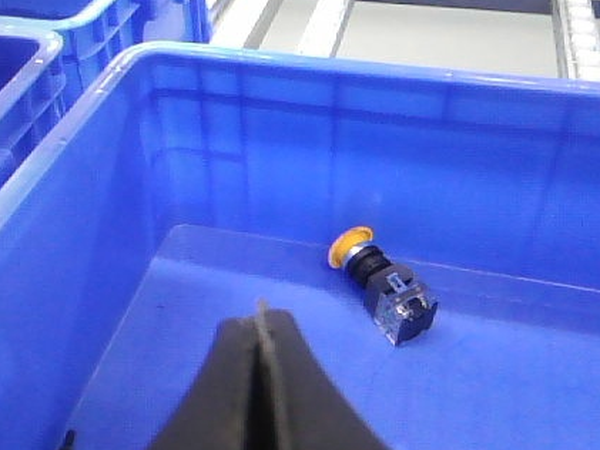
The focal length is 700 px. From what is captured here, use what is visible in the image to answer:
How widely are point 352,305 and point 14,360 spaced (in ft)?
0.77

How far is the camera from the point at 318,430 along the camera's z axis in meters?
0.08

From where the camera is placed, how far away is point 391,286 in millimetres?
474

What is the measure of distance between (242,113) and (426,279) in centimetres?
18.0

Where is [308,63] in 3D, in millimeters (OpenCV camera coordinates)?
(6, -103, 442)

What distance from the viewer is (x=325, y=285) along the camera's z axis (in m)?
0.52

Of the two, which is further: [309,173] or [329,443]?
[309,173]

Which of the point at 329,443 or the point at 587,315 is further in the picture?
the point at 587,315

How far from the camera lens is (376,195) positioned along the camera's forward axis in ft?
1.64

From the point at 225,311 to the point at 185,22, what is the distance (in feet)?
1.10

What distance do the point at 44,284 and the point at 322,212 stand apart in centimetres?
21.6

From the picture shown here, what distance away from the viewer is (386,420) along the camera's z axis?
440 millimetres

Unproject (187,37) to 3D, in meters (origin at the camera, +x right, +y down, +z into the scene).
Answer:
(-0.116, -0.193, 0.707)

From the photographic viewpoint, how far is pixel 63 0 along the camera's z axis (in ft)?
2.65

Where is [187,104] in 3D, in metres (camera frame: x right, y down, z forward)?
(-0.078, -0.083, 0.478)

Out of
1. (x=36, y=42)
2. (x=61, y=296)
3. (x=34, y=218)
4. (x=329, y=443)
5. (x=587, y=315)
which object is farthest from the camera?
(x=587, y=315)

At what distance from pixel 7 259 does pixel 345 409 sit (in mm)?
288

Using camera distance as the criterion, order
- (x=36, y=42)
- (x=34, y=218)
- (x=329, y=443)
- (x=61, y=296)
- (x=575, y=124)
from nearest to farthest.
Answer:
1. (x=329, y=443)
2. (x=34, y=218)
3. (x=61, y=296)
4. (x=575, y=124)
5. (x=36, y=42)

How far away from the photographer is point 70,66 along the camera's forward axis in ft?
1.57

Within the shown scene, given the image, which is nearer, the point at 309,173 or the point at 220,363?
the point at 220,363

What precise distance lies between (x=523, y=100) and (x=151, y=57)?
23.5 cm

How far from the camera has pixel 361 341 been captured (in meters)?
0.48

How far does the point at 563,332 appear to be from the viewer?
490 millimetres
